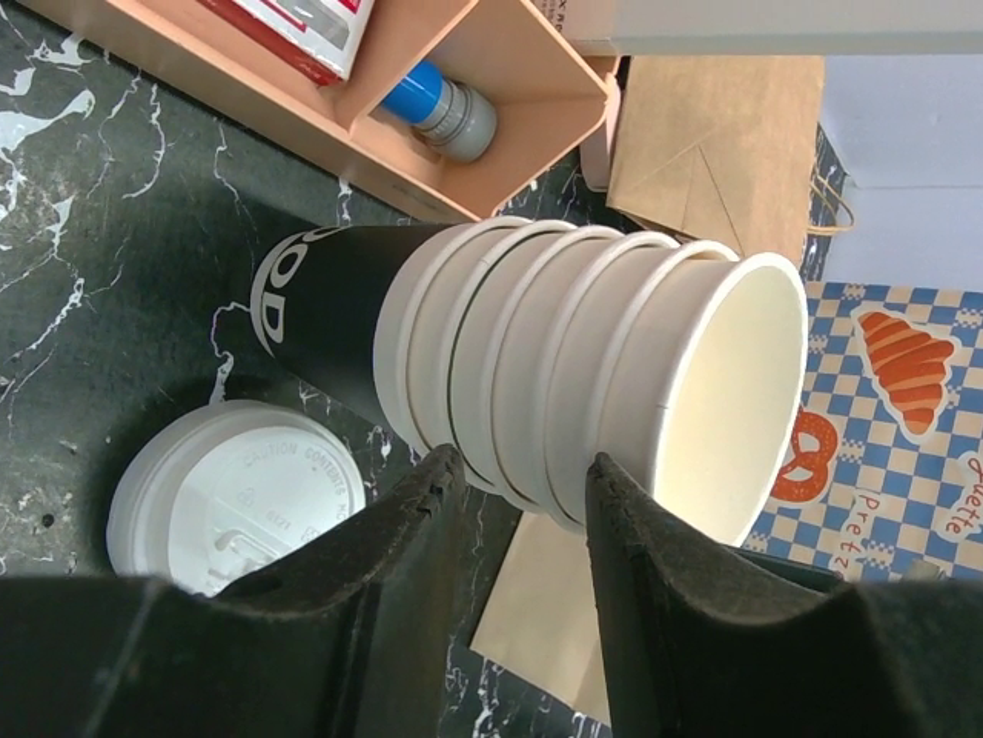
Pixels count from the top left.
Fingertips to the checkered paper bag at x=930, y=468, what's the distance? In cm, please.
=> 25.2
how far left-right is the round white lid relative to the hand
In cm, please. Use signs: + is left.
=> 10.1
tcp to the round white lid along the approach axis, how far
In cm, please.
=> 4.0
